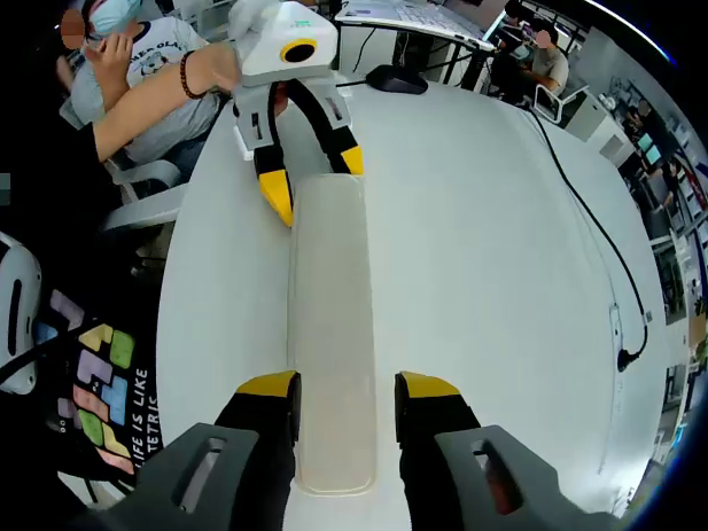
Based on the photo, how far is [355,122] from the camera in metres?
0.27

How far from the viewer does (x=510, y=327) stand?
188 millimetres

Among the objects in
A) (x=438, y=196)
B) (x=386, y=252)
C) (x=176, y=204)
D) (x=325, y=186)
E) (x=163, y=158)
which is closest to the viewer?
(x=325, y=186)

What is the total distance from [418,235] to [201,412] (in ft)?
0.80

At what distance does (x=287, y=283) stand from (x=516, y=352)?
0.22 meters

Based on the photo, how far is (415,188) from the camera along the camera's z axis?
233mm

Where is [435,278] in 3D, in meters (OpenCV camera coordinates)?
(0.070, 0.011, 0.199)

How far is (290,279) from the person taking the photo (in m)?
0.15

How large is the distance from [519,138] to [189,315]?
0.52 m

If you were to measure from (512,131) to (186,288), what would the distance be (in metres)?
0.52

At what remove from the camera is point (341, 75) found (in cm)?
31.5

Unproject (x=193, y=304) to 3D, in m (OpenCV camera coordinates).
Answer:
(-0.137, 0.034, 0.173)

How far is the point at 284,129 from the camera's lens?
253 mm

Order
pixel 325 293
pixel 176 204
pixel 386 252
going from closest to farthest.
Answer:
pixel 325 293
pixel 386 252
pixel 176 204

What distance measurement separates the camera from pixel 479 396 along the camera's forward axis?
0.536ft

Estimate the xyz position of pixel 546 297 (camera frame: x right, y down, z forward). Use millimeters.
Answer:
(212, 35, 202)

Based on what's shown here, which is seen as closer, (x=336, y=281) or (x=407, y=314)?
(x=336, y=281)

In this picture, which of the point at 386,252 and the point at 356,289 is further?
the point at 386,252

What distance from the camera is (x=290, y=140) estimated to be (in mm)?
246

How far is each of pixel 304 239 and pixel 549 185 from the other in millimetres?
373

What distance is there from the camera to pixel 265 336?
170mm

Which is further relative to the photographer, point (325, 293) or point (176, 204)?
point (176, 204)

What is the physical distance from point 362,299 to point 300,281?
0.04 metres
